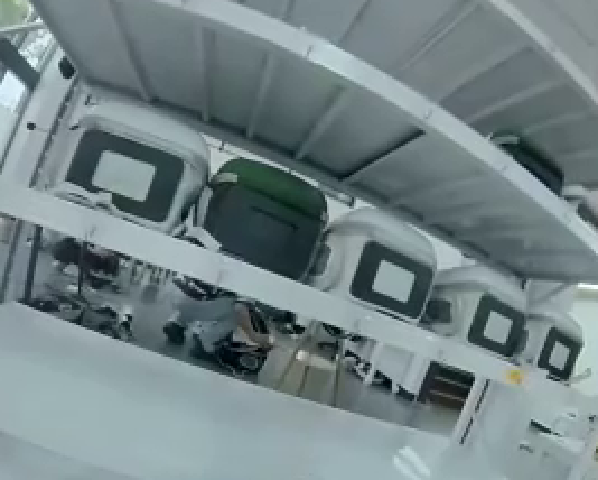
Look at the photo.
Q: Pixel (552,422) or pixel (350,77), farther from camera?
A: pixel (552,422)
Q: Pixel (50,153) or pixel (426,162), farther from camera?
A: pixel (50,153)
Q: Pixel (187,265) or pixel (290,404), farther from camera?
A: pixel (290,404)
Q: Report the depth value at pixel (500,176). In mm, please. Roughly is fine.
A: 689 mm
